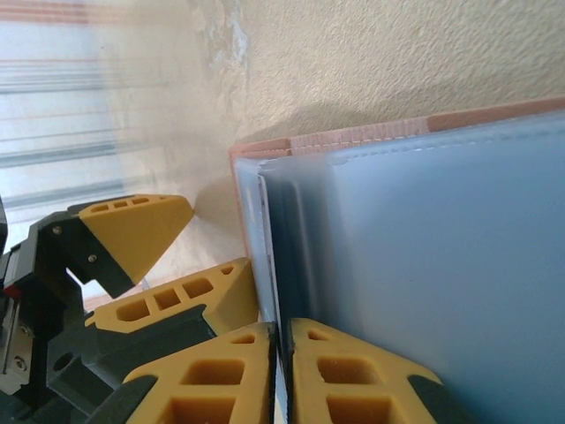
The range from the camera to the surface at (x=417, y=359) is 71 mm.
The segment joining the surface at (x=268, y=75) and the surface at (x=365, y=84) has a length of 44 mm.
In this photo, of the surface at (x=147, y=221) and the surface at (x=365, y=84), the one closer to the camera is the surface at (x=365, y=84).
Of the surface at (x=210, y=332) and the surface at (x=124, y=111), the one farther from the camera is the surface at (x=124, y=111).
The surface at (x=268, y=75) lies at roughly 113 mm from the camera.
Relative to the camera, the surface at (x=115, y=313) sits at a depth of 116 mm.
